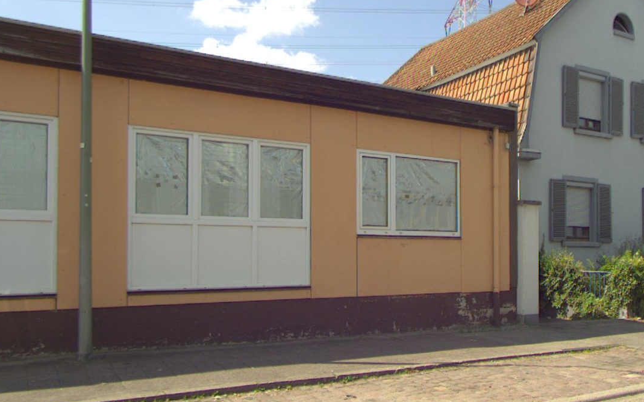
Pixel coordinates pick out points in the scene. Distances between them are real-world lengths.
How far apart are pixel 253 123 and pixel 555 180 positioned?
10.3 m

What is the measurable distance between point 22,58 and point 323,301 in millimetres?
5270

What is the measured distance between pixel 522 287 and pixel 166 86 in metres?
7.44

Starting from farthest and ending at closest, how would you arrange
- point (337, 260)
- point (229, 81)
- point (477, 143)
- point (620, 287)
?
point (620, 287)
point (477, 143)
point (337, 260)
point (229, 81)

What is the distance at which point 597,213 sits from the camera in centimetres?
1698

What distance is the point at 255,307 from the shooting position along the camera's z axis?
891 cm

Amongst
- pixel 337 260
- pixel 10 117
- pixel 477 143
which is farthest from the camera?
pixel 477 143

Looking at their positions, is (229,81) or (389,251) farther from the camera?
(389,251)

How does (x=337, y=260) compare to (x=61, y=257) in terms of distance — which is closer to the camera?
(x=61, y=257)

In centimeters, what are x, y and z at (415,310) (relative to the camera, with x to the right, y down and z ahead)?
(165, 186, 1029)

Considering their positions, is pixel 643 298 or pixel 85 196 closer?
pixel 85 196

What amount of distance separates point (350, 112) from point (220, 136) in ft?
7.51

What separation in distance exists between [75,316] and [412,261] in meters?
5.48

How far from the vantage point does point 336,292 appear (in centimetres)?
953

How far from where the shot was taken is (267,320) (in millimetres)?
8958

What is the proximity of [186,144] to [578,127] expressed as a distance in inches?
488

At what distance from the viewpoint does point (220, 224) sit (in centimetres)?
875

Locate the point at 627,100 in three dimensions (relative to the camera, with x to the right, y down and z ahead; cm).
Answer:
(934, -296, 1785)

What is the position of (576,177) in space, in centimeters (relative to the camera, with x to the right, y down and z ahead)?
(725, -65, 1660)

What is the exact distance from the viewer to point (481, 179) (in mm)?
11186

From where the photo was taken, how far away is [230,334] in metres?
8.63

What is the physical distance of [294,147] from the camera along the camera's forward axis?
941 centimetres

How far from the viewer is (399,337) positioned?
8822 mm
